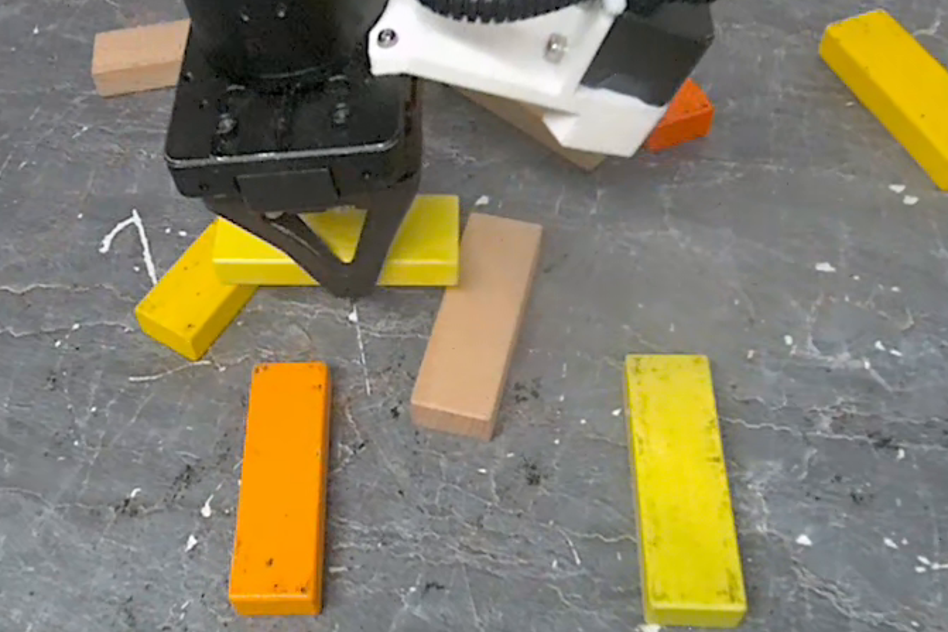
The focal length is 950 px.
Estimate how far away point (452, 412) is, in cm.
33.5
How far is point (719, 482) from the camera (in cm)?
31.1
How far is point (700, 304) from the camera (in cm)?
37.0
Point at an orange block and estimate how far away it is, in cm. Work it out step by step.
Position in the image: (287, 422)
Edge pixels: (275, 615), (286, 363)
Span in pixels = √((286 − 275)² + (615 − 363)²) = 252 px
Physical span ≈ 8.7 cm
Depth = focal length × physical span ÷ span in pixels = 950 × 8.7 ÷ 252 = 32.8 cm
